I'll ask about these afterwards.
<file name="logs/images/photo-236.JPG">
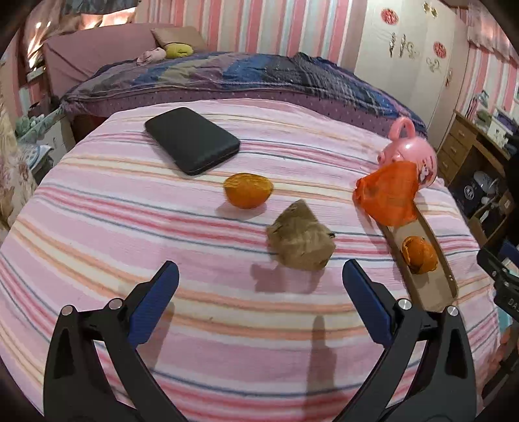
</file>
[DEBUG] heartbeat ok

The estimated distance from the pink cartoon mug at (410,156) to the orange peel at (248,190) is 20.0cm.
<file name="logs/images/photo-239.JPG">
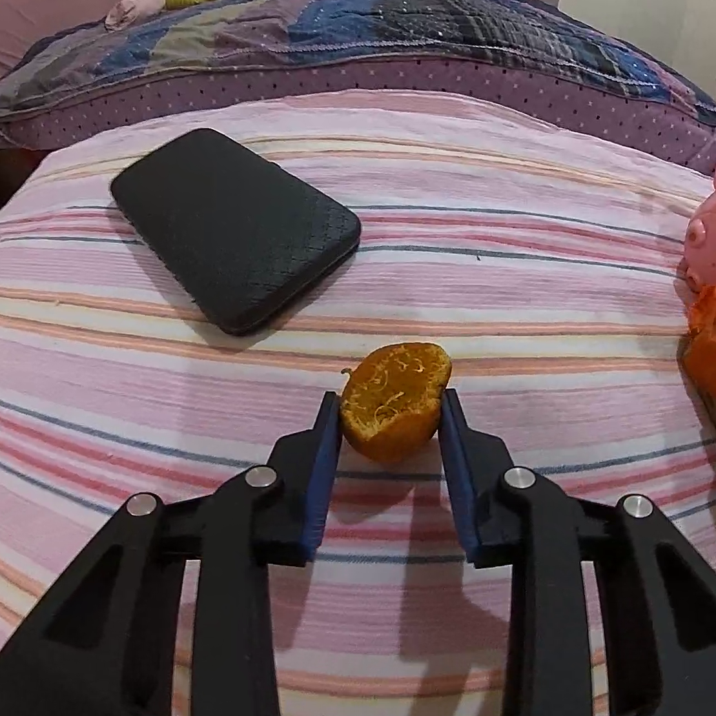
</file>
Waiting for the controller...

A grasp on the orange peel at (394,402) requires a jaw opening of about 2.8cm.
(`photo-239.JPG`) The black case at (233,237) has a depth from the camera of 16.8cm.
